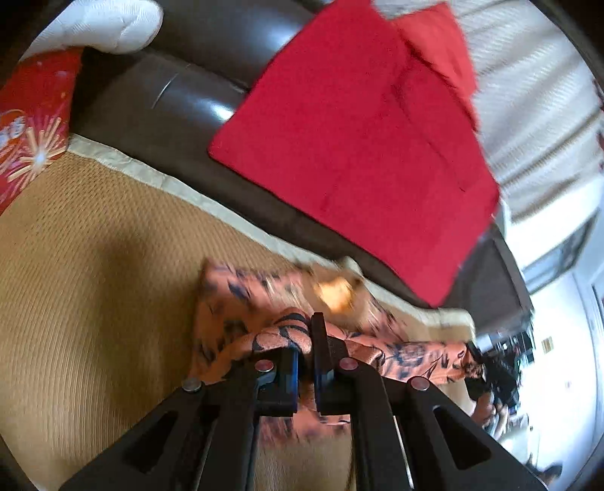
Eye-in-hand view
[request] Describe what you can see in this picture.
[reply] My black gripper is holding a patterned orange-pink cloth over a tan cover on a dark leather sofa, with a red cloth draped over the sofa and another gripper holding the patterned cloth on the right.
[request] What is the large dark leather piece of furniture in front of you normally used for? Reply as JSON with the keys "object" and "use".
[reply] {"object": "sofa", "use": "sitting or lounging on"}
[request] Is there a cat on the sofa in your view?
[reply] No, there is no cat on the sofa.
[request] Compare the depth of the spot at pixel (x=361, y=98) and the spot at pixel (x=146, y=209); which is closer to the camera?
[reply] spot at pixel (x=146, y=209)
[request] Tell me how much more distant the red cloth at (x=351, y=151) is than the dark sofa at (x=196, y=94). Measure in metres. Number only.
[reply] 0.139
